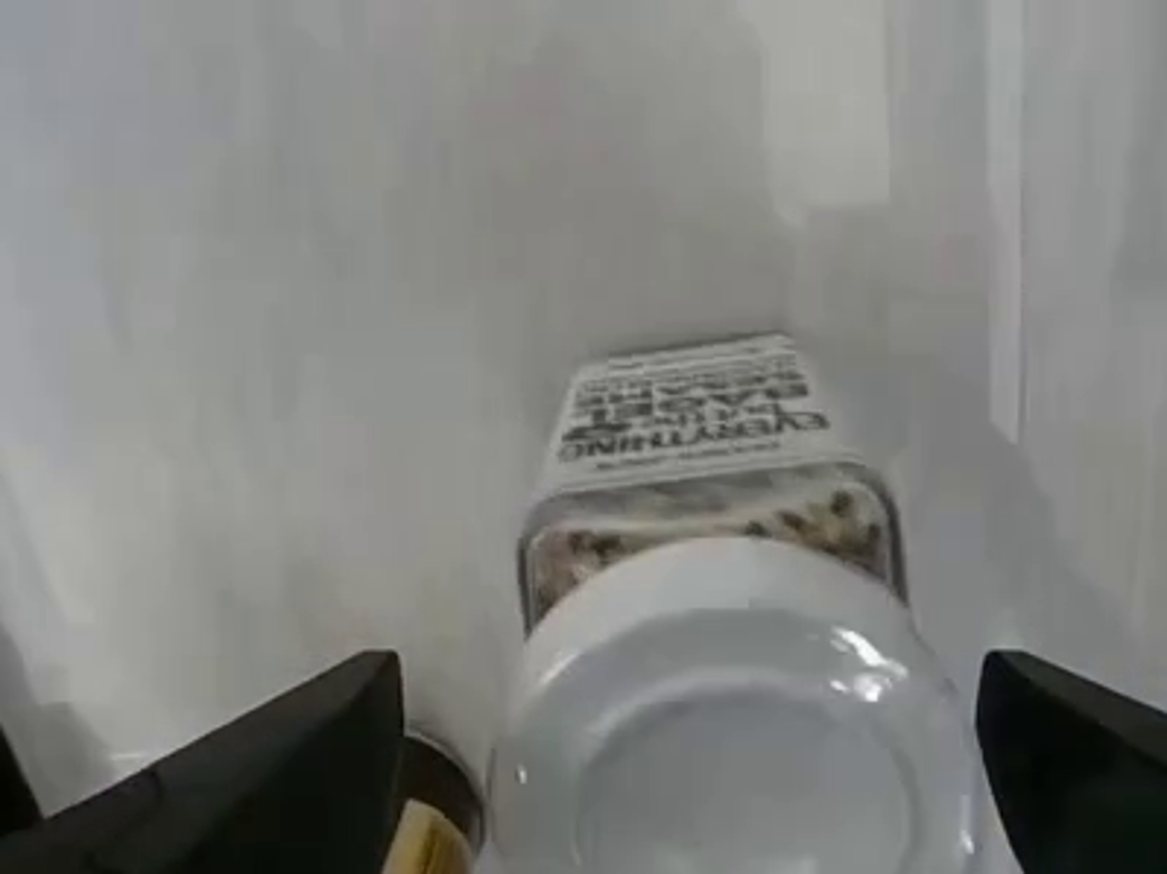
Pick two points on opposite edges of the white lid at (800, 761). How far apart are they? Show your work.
Real size ≈ 4.7 cm
Opposite edges: (492, 761), (972, 761)
Size in pixels = 972 − 492 = 480 px
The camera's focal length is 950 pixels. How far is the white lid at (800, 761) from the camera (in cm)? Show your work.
Distance = focal length × real size ÷ size in pixels = 950 × 4.7 ÷ 480 = 9.3 cm
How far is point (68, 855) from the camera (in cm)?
6.1
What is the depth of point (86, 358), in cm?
18.5
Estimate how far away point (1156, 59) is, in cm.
15.3
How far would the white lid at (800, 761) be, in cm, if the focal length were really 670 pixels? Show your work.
Distance = focal length × real size ÷ size in pixels = 670 × 4.7 ÷ 480 = 6.6 cm
